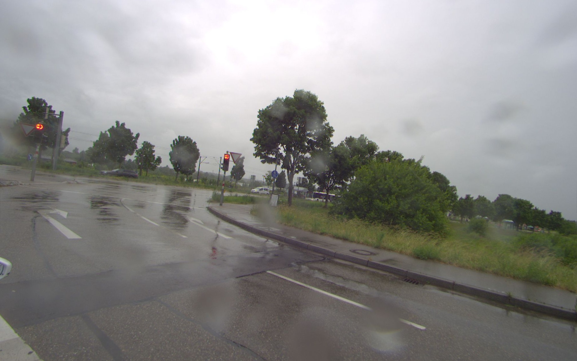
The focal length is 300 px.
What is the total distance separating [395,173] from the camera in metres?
20.8

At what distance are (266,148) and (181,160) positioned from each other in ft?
126

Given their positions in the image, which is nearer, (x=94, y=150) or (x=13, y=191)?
(x=13, y=191)

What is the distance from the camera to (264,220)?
14146mm

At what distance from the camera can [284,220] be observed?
13890 mm

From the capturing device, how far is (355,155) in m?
37.3

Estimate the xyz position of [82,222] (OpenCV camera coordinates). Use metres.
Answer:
(-5.45, 0.86, 7.78)

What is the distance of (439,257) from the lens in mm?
8829

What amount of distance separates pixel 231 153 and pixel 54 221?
13669 millimetres

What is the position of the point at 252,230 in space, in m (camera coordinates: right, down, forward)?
(-1.41, 1.53, 11.26)

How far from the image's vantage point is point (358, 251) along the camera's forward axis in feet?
29.1

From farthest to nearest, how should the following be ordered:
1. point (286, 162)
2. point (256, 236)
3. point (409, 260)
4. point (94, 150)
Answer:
1. point (94, 150)
2. point (286, 162)
3. point (256, 236)
4. point (409, 260)

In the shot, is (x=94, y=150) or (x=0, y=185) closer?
(x=0, y=185)

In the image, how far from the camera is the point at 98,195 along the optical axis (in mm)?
15384

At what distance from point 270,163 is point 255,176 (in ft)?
140

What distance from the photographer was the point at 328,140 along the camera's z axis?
26.4m

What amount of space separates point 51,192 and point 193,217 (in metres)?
7.15

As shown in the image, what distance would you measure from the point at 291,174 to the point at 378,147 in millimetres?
16690

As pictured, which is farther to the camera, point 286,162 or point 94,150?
point 94,150

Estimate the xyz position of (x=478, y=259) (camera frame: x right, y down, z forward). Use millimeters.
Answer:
(5728, 2076, 9014)

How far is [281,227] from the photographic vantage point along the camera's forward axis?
40.3ft

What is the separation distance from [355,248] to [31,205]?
1018 cm

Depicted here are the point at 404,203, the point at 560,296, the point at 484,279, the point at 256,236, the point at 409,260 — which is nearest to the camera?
the point at 560,296
